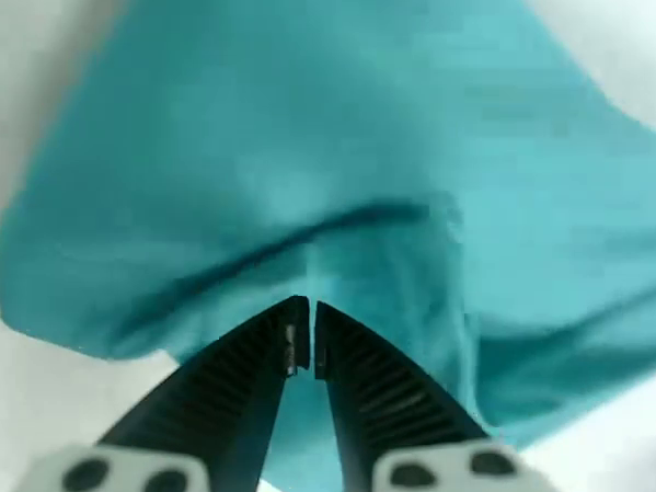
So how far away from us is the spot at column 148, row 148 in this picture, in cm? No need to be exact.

14

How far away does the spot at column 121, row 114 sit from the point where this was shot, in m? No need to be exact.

0.14

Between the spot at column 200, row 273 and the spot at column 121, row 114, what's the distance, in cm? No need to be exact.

5

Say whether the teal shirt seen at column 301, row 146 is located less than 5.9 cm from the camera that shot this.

No

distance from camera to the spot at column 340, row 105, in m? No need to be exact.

0.13

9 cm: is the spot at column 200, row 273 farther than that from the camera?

Yes

